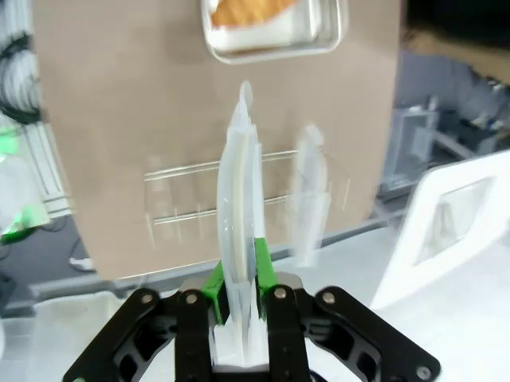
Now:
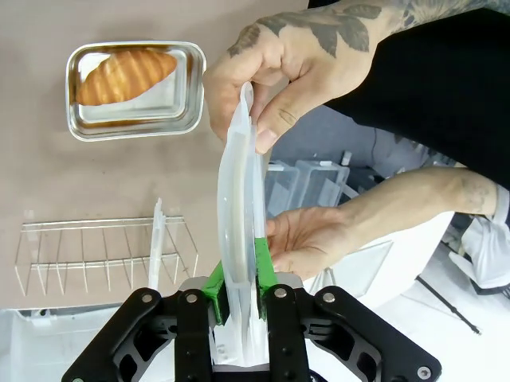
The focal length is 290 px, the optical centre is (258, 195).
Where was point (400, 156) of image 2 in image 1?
[479, 99]
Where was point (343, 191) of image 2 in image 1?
[434, 137]
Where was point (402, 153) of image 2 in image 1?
[480, 97]
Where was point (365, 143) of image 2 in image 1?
[447, 87]
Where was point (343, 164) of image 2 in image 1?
[430, 109]
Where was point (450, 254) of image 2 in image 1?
out of view
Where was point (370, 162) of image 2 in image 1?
[455, 106]
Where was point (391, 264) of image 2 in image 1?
[493, 204]
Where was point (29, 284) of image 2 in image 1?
[152, 243]
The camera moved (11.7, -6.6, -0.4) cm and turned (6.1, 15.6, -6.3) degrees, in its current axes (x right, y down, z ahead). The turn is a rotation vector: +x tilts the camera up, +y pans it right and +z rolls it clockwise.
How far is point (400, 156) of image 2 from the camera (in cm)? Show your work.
Same point in image 1: (479, 99)
Lens distortion: too large to triangulate
Depth ≈ 229.8 cm
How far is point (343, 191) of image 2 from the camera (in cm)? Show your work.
Same point in image 1: (434, 137)
Lens distortion: too large to triangulate
Depth ≈ 205.4 cm
